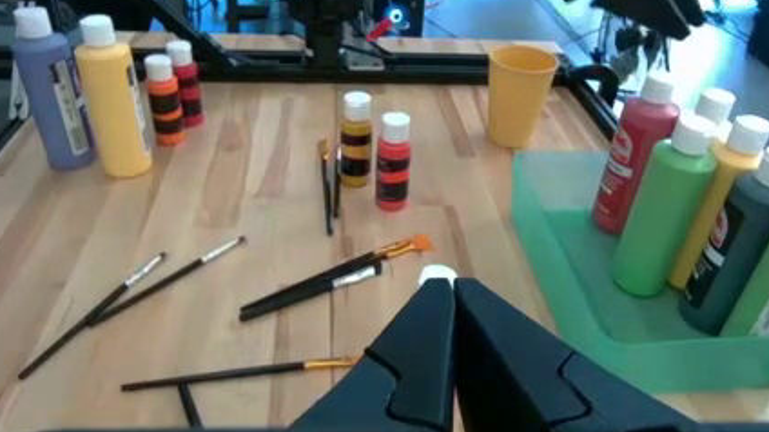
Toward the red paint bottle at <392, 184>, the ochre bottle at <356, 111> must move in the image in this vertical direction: down.
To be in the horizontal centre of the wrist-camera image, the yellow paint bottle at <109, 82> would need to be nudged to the right.
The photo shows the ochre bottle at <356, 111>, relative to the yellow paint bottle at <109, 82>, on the right.
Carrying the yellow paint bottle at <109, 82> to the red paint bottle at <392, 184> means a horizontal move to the right in the frame.
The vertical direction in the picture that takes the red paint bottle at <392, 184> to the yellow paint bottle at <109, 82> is up.
